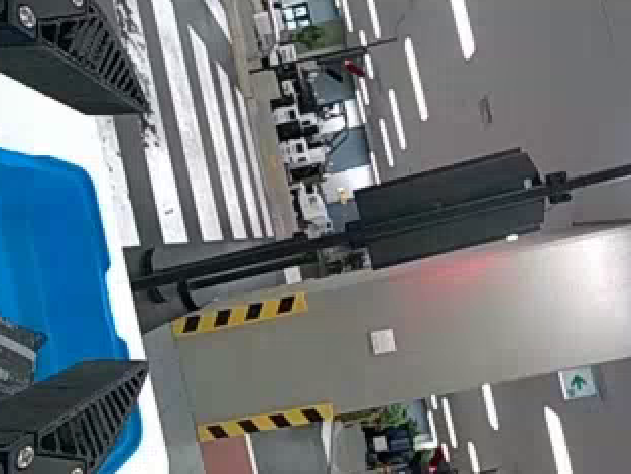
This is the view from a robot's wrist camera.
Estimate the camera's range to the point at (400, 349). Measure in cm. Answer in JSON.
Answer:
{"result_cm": 244.2}
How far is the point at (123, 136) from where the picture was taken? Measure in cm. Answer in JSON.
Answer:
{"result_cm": 246.0}
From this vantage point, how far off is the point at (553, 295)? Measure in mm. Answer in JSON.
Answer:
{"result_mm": 2379}
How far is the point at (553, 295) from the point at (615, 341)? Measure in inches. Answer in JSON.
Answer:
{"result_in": 15.8}
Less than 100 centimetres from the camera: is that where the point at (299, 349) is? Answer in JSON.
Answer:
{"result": false}
